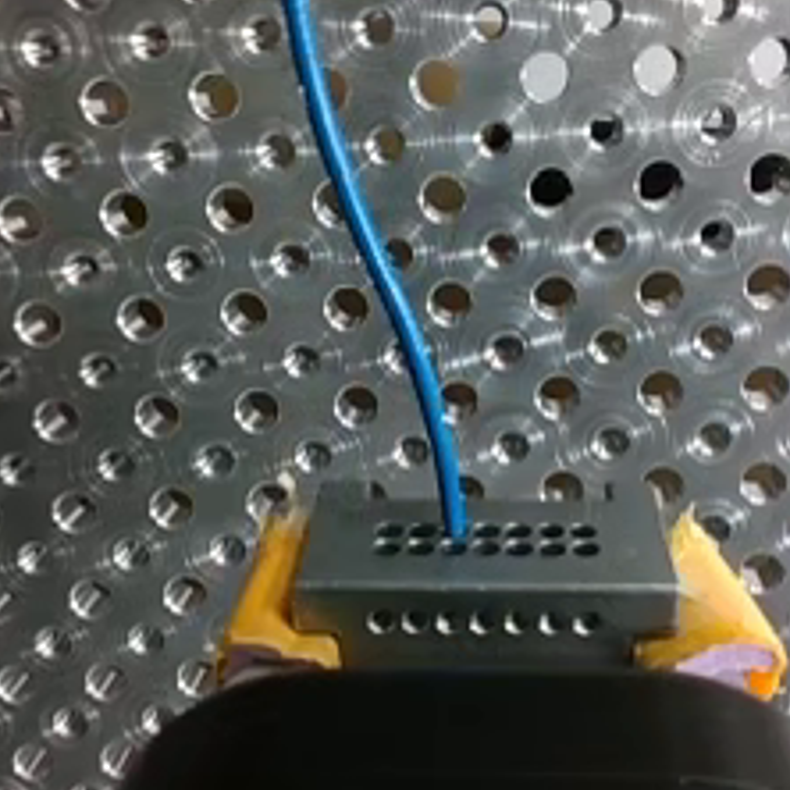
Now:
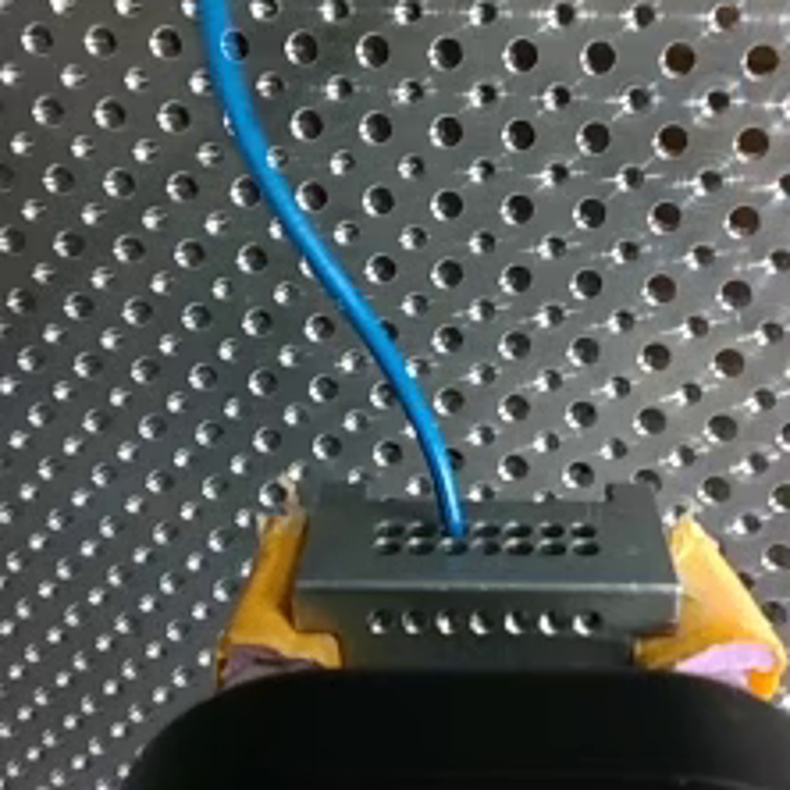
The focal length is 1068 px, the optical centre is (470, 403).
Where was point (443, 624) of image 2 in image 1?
moved
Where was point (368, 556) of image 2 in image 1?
on the gripper
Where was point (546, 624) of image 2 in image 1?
moved
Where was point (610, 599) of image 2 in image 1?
moved
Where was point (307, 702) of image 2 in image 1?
on the gripper
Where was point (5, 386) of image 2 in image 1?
out of view
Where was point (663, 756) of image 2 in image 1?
on the gripper
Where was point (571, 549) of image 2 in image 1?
on the gripper
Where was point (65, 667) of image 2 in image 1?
out of view
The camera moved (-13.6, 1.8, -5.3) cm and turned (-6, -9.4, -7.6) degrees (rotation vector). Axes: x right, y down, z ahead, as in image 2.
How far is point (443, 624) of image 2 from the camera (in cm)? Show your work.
Same point in image 1: it moved, so can't triangulate
Depth by eye ~ 11.6 cm
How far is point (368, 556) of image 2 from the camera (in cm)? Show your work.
Same point in image 1: it moves with the camera, so can't triangulate
Depth by eye ~ 11.8 cm
